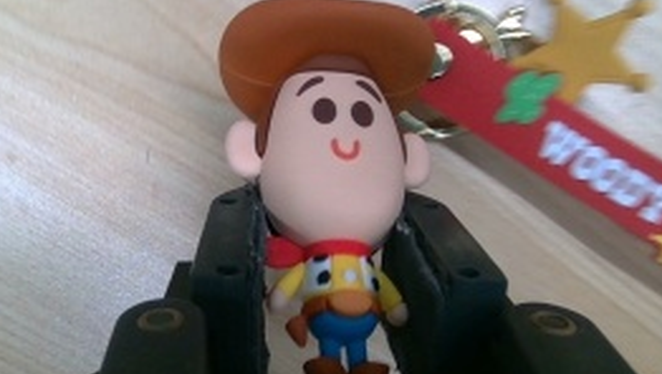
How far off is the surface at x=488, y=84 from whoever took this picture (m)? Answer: Roughly 0.125 m from the viewpoint.
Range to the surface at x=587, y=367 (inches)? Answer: Somewhere near 2.6 in.
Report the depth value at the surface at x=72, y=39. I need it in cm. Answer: That's 12.4 cm.
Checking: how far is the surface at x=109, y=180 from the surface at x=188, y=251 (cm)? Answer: Best guess: 2.5 cm.
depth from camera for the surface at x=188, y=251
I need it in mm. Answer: Around 129 mm.
